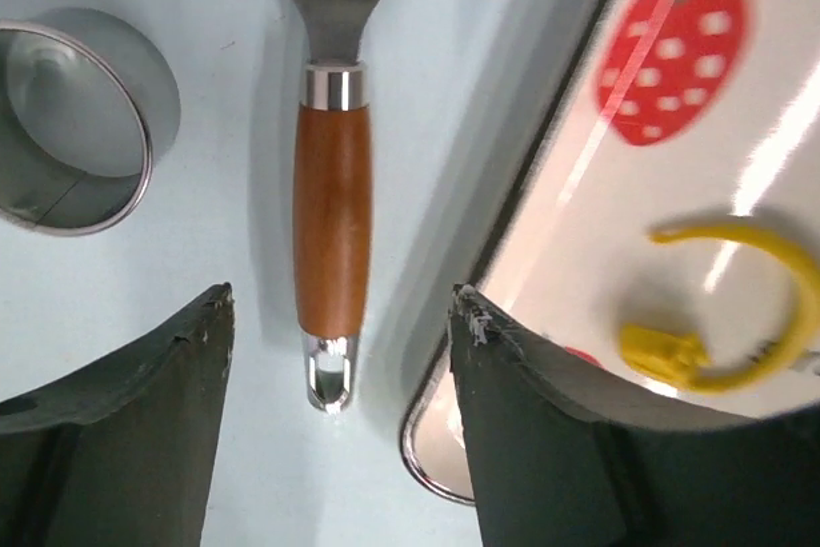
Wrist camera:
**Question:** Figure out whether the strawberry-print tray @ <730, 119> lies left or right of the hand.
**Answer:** right

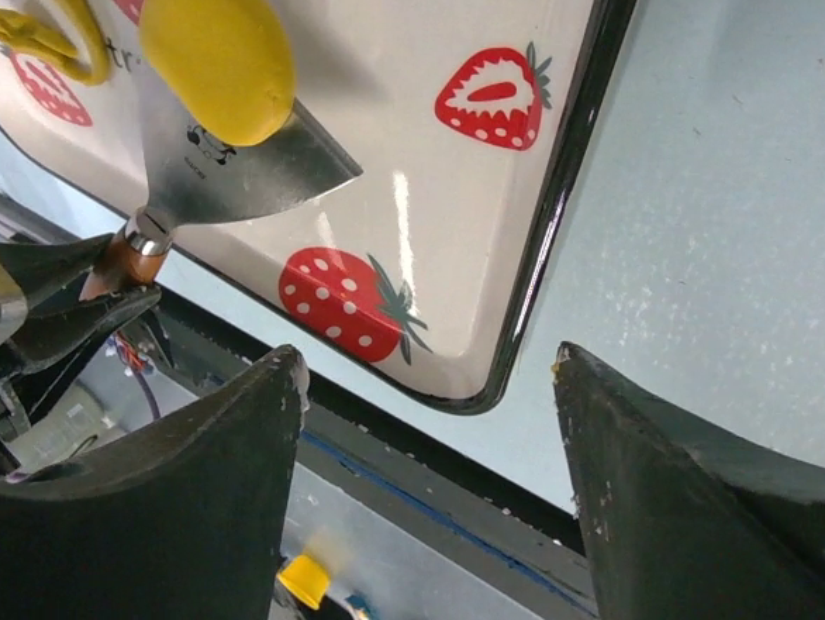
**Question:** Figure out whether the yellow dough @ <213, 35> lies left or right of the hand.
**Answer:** left

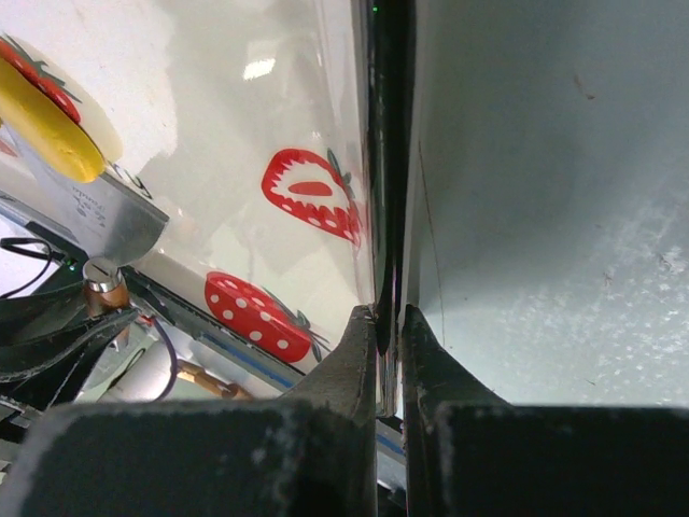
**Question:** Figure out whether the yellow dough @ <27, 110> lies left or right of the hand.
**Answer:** left

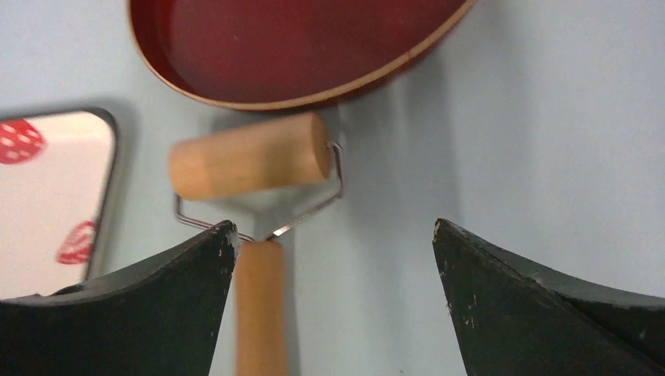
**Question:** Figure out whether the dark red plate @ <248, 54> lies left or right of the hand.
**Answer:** left

